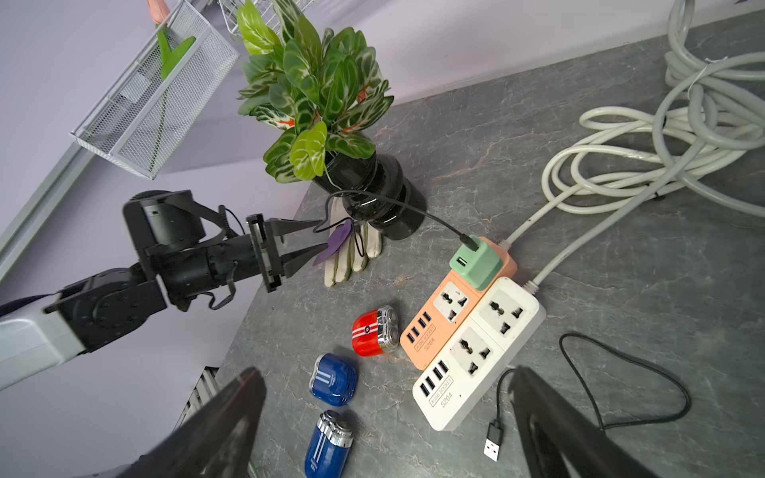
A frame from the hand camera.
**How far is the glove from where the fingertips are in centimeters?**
38.1 centimeters

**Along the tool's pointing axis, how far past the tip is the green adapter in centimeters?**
16.3 centimeters

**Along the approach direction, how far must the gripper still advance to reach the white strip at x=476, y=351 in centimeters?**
13.2 centimeters

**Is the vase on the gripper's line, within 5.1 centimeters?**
yes

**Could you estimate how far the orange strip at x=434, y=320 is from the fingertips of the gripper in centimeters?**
23.0 centimeters

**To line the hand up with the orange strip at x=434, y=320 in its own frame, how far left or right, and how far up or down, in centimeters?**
right 5.7 centimeters, then down 13.8 centimeters

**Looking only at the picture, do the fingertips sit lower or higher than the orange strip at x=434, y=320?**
lower

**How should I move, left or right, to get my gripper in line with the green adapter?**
right

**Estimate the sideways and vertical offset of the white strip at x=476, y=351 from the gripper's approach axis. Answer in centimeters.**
right 9.3 centimeters, then down 13.6 centimeters

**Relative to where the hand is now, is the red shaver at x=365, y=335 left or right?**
left

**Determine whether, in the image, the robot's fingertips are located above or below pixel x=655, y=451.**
above

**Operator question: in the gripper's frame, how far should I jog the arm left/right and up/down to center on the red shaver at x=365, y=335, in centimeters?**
left 2.7 centimeters, then down 18.9 centimeters

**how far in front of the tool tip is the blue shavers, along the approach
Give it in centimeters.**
18.0 centimeters

